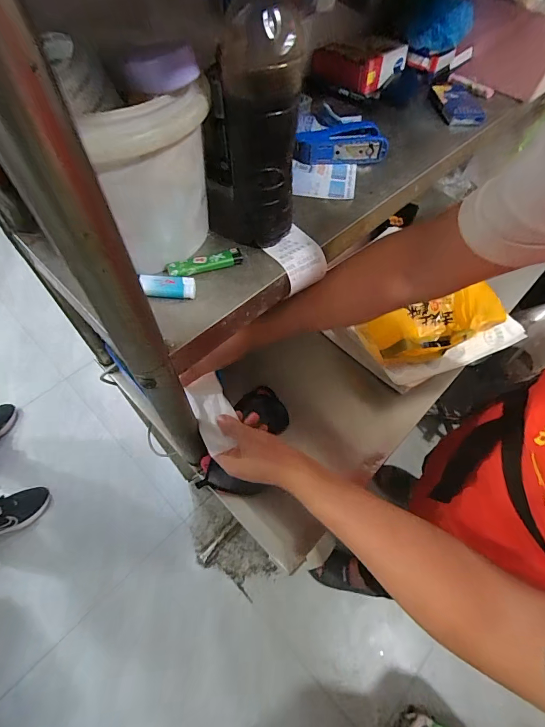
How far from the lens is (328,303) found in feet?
1.428

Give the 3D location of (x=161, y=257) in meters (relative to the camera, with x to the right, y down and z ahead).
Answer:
(-0.114, -0.109, 0.376)

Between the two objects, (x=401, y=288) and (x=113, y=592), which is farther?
(x=113, y=592)

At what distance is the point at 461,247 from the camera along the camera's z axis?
34.3 centimetres

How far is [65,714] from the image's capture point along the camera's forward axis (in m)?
0.989

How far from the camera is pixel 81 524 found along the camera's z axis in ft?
4.030

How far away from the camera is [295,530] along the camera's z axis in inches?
21.11

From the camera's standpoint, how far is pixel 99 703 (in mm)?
1009

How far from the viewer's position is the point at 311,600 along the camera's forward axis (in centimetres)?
115.9

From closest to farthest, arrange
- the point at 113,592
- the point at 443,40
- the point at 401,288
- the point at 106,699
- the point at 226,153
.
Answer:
the point at 401,288
the point at 226,153
the point at 443,40
the point at 106,699
the point at 113,592

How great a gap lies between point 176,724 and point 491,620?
115.4 cm

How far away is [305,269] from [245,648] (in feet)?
3.914

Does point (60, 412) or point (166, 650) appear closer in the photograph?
point (166, 650)

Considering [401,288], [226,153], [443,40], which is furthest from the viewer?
[443,40]

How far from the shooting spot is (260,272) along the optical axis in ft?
1.285

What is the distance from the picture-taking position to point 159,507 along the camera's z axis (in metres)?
1.287

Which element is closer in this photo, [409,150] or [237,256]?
[237,256]

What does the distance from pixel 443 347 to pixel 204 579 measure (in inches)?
40.91

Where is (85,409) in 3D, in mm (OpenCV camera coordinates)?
(-722, 179, 1406)

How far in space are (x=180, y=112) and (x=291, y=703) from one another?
1.367 meters

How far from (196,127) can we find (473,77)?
24.08 inches

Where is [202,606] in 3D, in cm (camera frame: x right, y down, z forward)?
(-22.1, 76.2, 114.3)

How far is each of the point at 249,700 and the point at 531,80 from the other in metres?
1.563
